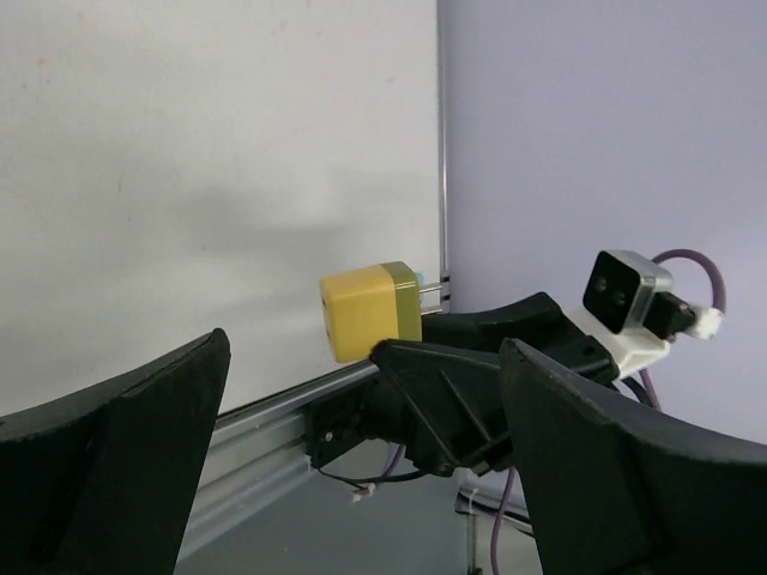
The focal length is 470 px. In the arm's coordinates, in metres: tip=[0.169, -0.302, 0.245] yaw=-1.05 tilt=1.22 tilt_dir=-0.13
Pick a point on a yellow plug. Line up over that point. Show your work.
Yellow plug: pixel (372, 304)
Going straight down, the gripper lands at: (34, 309)
Gap right in the picture ≈ 0.061 m
Gap up in the picture ≈ 0.009 m
Picture right, in the arm's axes = (cos(yaw), sin(yaw)) = (cos(-1.05), sin(-1.05)) = (0.498, -0.867)
Picture up, in the arm's axes = (-sin(yaw), cos(yaw)) = (0.867, 0.498)
Move = gap right · picture right + gap up · picture up = 0.061 · (0.498, -0.867) + 0.009 · (0.867, 0.498) = (0.038, -0.048) m
Target = tip + move = (0.169, -0.302) + (0.038, -0.048) = (0.207, -0.350) m
Length of the move = √(0.038² + (-0.048)²) = 0.061 m
Lined up before the move (within 0.02 m)? 0.061 ≥ 0.02, so no
